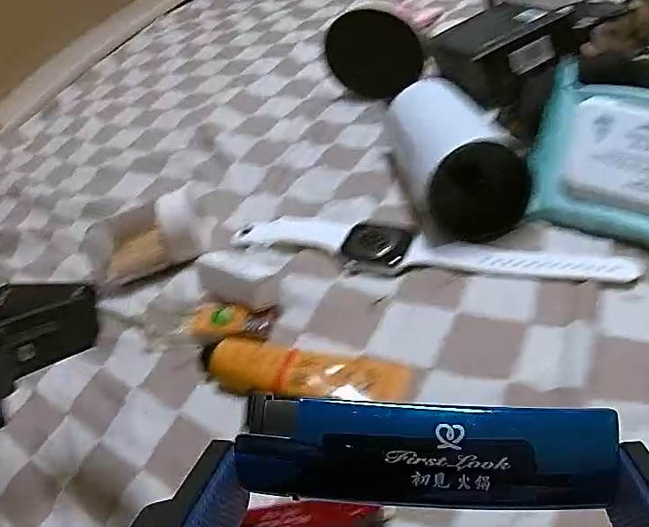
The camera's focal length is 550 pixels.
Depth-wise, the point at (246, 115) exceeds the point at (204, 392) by 245 millimetres.
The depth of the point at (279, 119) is 515 millimetres.
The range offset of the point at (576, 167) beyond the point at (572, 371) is 60 millimetres.
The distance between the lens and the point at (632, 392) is 211 millimetres.
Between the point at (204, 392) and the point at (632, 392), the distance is 219 millimetres.
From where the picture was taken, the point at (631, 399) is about 208 millimetres away.
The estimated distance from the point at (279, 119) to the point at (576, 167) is 305 millimetres.
